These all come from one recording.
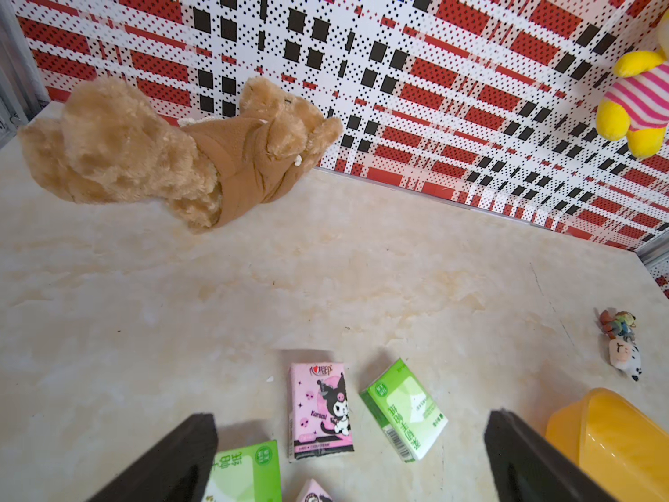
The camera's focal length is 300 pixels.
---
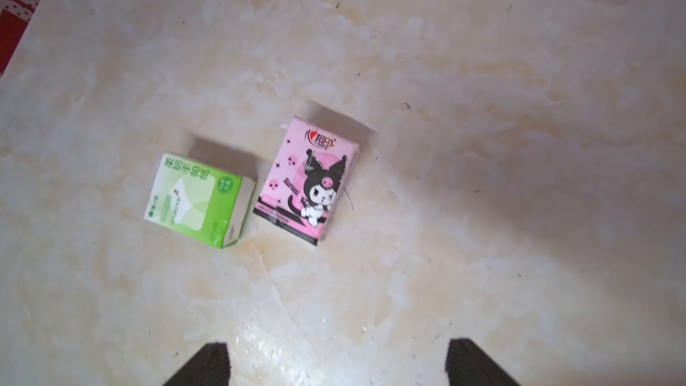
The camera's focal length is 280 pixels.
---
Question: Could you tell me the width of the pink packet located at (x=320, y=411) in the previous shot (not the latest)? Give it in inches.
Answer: About 2.0in across.

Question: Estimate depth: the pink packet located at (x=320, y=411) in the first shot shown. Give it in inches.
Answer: 10.2in from the camera.

